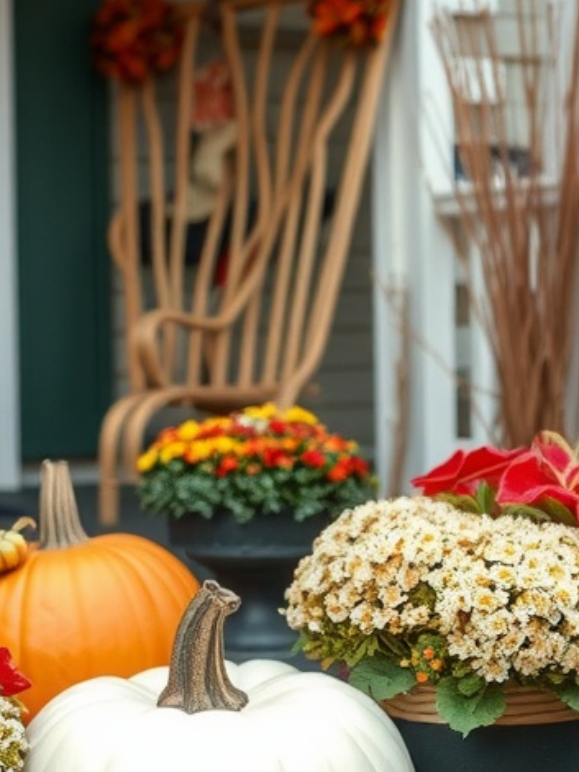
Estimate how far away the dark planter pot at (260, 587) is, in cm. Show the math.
Edge pixels: (167, 520), (330, 520)
Actual size ~ 26.7 cm
Size in pixels = 330 - 167 = 163 px
Focal length ~ 1820 px
Depth = focal length * actual size / size in pixels = 1820 * 26.7 / 163 = 298.1 cm
